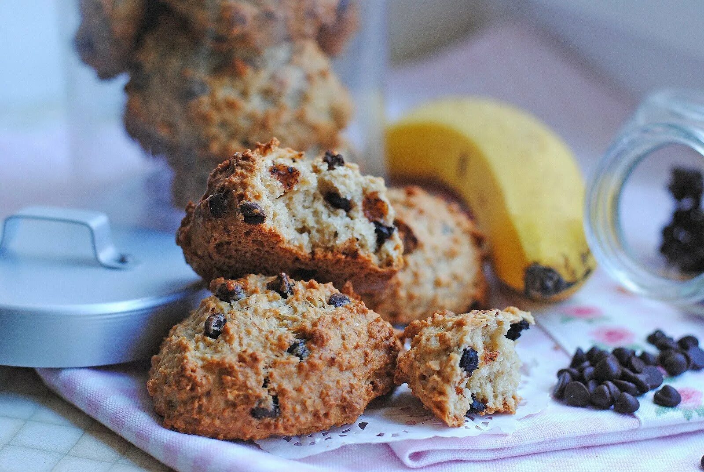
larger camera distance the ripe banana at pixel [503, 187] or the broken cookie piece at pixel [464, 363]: the ripe banana
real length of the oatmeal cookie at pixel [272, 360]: 69mm
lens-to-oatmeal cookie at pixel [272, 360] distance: 292mm
